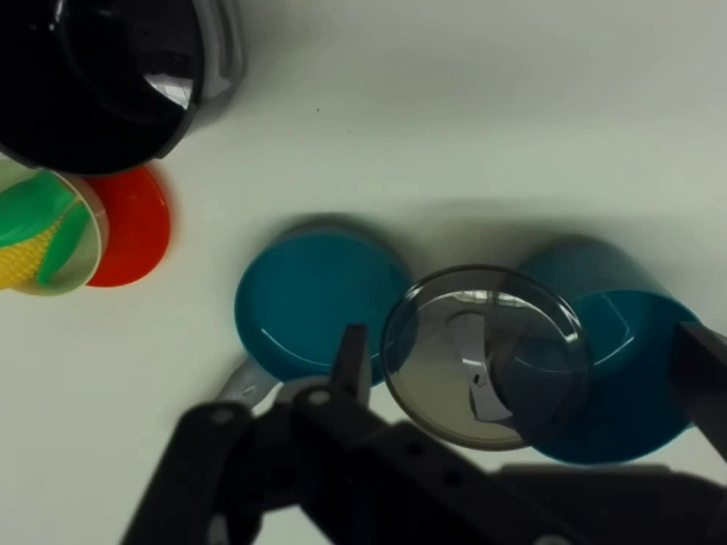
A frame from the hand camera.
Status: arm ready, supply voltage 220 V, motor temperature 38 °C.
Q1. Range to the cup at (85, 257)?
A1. about 12.8 inches

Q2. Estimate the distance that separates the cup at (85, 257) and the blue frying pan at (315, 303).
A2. about 5.3 inches

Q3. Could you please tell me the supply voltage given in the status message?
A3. 220 V

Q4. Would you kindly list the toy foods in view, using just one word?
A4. Corn

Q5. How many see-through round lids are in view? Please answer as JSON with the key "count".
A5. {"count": 1}

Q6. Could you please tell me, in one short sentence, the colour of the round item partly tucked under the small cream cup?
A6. It is red.

